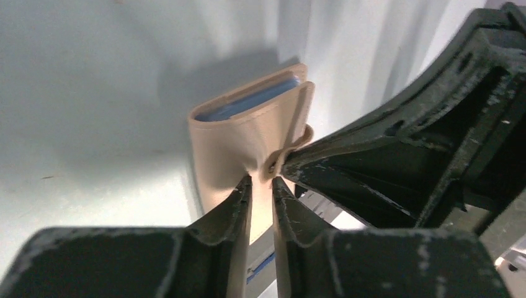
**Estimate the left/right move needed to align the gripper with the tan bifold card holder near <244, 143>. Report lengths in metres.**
0.009 meters to the left.

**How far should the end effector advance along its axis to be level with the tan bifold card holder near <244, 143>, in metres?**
0.008 meters.

